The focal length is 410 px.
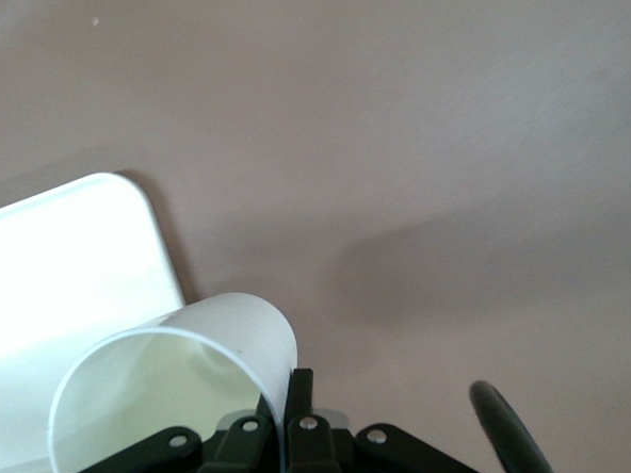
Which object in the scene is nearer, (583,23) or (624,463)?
(583,23)

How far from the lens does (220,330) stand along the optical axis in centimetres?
13.5

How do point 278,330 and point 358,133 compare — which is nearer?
point 278,330

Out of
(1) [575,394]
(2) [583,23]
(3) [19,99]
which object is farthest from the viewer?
(3) [19,99]

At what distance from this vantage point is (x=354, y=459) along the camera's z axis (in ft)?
0.35

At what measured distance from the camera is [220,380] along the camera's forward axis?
0.20 meters

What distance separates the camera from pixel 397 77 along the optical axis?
0.874ft

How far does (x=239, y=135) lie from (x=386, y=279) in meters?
0.14

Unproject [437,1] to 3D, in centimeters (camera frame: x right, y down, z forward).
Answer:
(7.7, -14.8, 25.8)

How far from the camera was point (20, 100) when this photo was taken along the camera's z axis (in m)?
0.30

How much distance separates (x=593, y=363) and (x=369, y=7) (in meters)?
0.28

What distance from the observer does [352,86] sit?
27.1 cm

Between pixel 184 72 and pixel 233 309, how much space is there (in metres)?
0.19

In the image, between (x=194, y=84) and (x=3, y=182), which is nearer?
(x=194, y=84)

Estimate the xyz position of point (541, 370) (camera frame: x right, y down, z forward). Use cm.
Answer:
(15.3, 9.1, 27.6)

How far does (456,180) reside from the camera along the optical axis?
0.27 meters

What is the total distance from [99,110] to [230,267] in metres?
0.15

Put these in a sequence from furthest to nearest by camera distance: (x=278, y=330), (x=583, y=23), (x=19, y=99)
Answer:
(x=19, y=99) → (x=583, y=23) → (x=278, y=330)

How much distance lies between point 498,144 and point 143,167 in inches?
9.57

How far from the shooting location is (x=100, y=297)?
30.8 cm

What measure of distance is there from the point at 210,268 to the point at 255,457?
21.0 cm

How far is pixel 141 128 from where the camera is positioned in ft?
0.96

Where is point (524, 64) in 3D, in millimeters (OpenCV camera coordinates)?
(130, -107, 256)
